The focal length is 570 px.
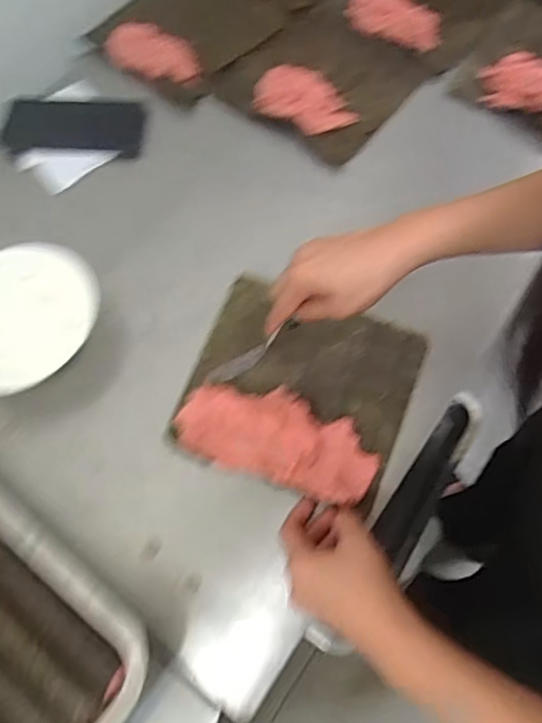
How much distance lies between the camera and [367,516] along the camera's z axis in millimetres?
471

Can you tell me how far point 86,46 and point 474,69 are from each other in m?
0.491

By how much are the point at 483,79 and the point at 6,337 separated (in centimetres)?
58.2

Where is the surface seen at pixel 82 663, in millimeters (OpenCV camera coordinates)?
(-137, 219, 440)

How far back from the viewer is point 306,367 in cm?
53.3

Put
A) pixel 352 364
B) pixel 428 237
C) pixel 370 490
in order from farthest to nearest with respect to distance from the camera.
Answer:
pixel 352 364, pixel 370 490, pixel 428 237

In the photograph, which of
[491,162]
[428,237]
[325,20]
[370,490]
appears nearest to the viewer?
[428,237]

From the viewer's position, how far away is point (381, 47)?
2.176ft

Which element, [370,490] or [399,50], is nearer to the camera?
[370,490]

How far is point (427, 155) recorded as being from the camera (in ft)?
2.033

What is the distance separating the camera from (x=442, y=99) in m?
0.634

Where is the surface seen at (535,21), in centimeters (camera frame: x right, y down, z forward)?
(32.6, -41.9, 65.6)

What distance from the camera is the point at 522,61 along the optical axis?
1.990 feet

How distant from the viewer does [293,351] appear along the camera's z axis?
21.36 inches

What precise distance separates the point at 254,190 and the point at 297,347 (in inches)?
7.64

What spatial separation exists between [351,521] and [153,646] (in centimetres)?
18.6

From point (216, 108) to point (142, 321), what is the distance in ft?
0.906

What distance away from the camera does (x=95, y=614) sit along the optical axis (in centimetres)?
43.1

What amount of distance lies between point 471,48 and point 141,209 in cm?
44.7

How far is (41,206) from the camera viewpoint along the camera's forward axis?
61.3 centimetres

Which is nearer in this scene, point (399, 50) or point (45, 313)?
point (45, 313)

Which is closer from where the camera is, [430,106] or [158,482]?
[158,482]

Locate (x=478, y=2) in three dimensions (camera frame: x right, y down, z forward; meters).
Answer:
(0.259, -0.448, 0.668)
